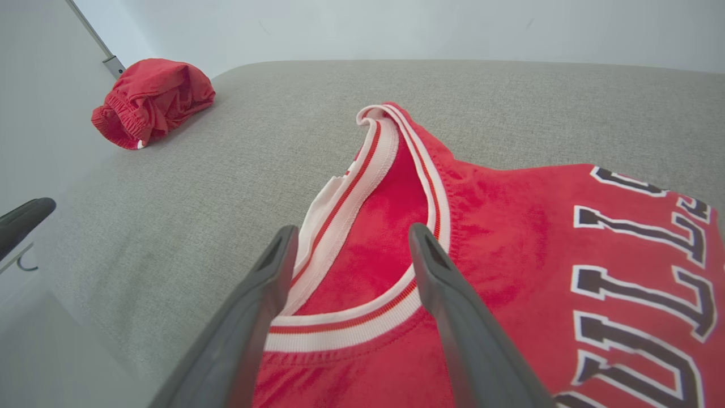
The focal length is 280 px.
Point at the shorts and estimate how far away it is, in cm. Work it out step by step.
Pixel: (153, 99)
Edges: (128, 67), (171, 131)
Apparent size = √((171 - 128)² + (131 - 67)²) = 77 px
Real size ≈ 9.7 cm
Depth = focal length × real size / apparent size = 280 × 9.7 / 77 = 35.3 cm
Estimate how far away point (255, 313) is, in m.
0.07
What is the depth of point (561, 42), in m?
0.42
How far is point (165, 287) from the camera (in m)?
0.23
